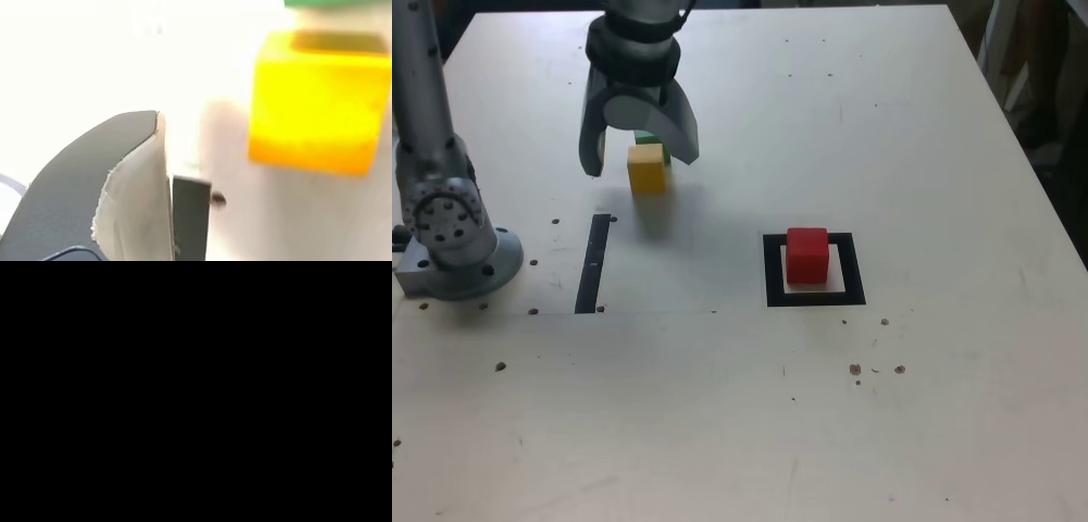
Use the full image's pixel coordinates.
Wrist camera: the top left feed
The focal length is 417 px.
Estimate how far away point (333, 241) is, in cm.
19.8
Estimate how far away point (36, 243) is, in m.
0.075
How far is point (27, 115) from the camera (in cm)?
22.6
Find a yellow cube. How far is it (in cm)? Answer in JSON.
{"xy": [320, 99], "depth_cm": 13.0}
